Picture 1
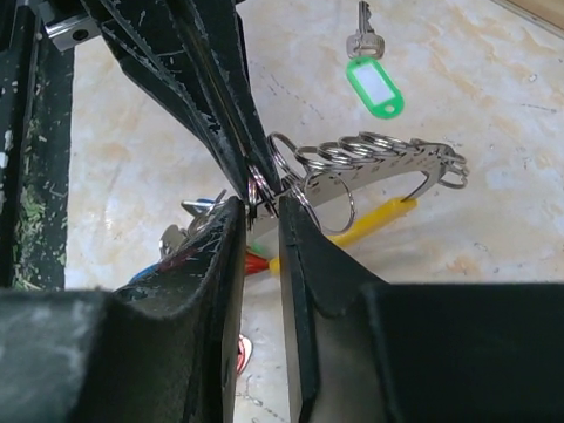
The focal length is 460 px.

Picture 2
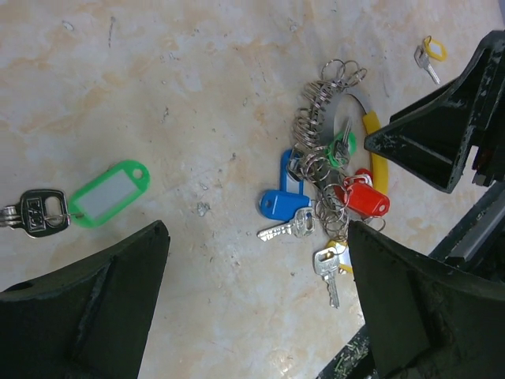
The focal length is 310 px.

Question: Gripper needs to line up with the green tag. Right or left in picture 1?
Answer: right

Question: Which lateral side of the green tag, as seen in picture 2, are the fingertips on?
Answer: right

